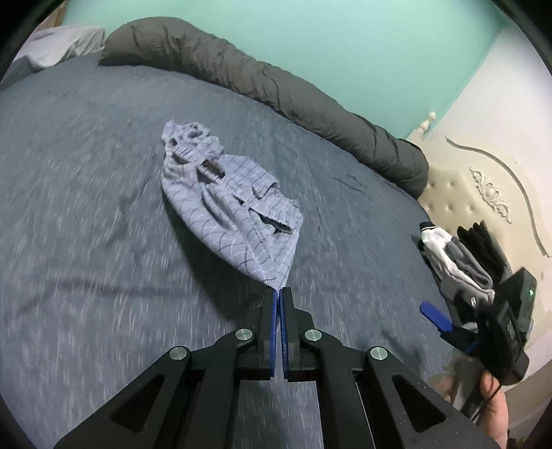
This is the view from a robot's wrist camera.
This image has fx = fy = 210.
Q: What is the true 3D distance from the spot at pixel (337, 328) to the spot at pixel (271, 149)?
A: ~41.3 cm
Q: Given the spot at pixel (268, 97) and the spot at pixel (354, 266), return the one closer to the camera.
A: the spot at pixel (354, 266)
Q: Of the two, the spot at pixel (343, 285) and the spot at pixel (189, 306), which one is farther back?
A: the spot at pixel (343, 285)
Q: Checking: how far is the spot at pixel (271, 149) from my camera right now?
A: ~48.6 cm
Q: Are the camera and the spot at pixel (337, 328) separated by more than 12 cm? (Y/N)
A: Y
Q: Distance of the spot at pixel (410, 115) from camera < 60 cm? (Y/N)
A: N
